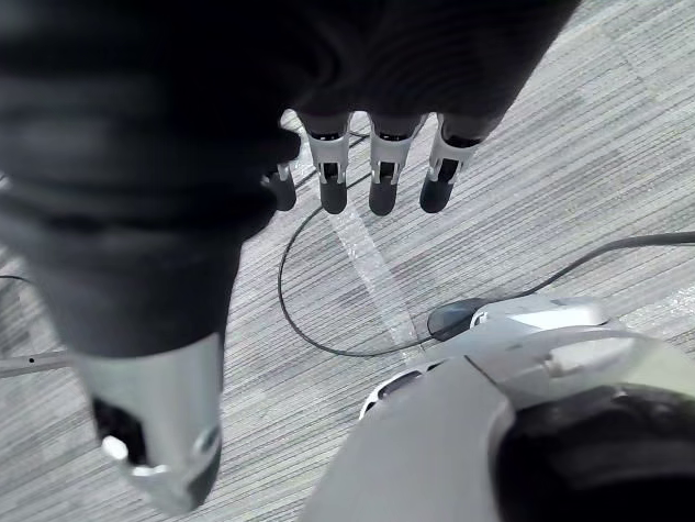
How far does pixel (x=283, y=442) lie from the point of view of this shot? Answer in a sentence. Measured from the camera, pixel (x=283, y=442) is 611 mm away.
closer to camera: pixel (x=402, y=56) or pixel (x=593, y=407)? Answer in a sentence. In the depth comparison of pixel (x=402, y=56) and pixel (x=593, y=407), the closer one is pixel (x=402, y=56).
Quick one: how much further out is pixel (x=567, y=74) than pixel (x=71, y=333)? Answer in a sentence. Relative to pixel (x=71, y=333), pixel (x=567, y=74) is further back by 533 mm.
How far away does pixel (x=225, y=317) sit from the point where this was shot? Answer in a sentence. The distance between the lens and pixel (x=225, y=317) is 72 mm.
So how far away from us is pixel (x=617, y=388) in this picture? Answer in a sentence. Pixel (x=617, y=388) is at a depth of 112 mm.
Between pixel (x=567, y=74) and pixel (x=71, y=333), how far is it? Answer in a sentence. The Euclidean distance from pixel (x=71, y=333) to pixel (x=567, y=74) measures 758 mm.
Taking depth into account, what's the distance between pixel (x=283, y=442) and pixel (x=593, y=407)? Answer in a sentence. The distance of pixel (x=283, y=442) from pixel (x=593, y=407) is about 618 mm.
Distance of pixel (x=617, y=388) relative to pixel (x=225, y=317)? Answer in a sentence. The distance of pixel (x=225, y=317) from pixel (x=617, y=388) is about 128 mm.
